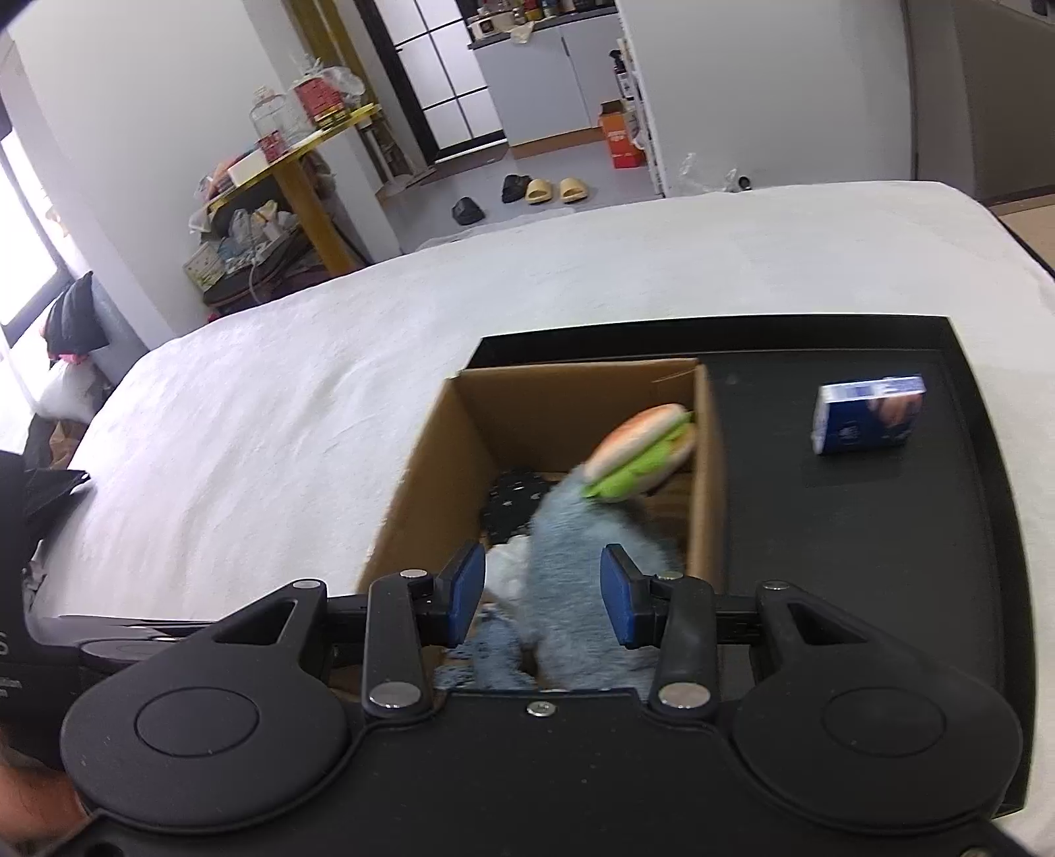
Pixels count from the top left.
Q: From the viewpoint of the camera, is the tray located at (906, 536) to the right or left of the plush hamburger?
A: right
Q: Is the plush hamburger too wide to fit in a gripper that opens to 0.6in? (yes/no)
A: yes
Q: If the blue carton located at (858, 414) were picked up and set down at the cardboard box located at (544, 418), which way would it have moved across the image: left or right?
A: left
